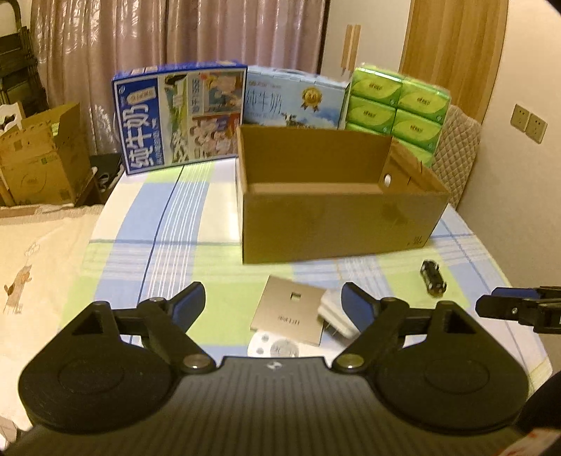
Weighing the spot at (x=422, y=283) against the spot at (x=461, y=230) for camera distance, the nearer is the spot at (x=422, y=283).
The z-distance from the camera to the spot at (x=327, y=161) is 525 mm.
For the spot at (x=487, y=144) versus the spot at (x=249, y=105), closer to the camera is the spot at (x=249, y=105).
The camera sees the spot at (x=423, y=285) at a depth of 370 mm.
The real-world distance between the spot at (x=405, y=25) and the spot at (x=461, y=230) is approximately 636 mm.
A string stretched from the spot at (x=423, y=285) to the spot at (x=249, y=105) would measure 548 mm.
The estimated distance from the spot at (x=487, y=144) to the spot at (x=327, y=161) is 842 mm.
The distance from the camera to the spot at (x=405, y=25) comes out to 562 mm.
